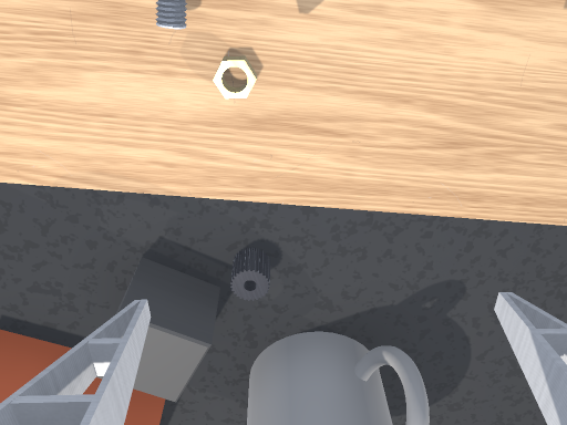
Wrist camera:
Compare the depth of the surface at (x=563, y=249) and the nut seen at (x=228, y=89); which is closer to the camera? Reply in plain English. Comparing the surface at (x=563, y=249) and the nut seen at (x=228, y=89), the smaller distance from the camera belongs to the nut seen at (x=228, y=89).
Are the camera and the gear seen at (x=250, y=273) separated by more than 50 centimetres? no
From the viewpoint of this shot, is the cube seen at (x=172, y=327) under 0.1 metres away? no
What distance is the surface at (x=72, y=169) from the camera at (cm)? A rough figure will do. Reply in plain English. From the lens, the surface at (x=72, y=169) is about 23 centimetres away.
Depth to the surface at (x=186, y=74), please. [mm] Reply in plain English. From the lens, the surface at (x=186, y=74) is about 208 millimetres away.
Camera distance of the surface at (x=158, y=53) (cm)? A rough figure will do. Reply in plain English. In this image, the depth of the surface at (x=158, y=53) is roughly 20 centimetres.
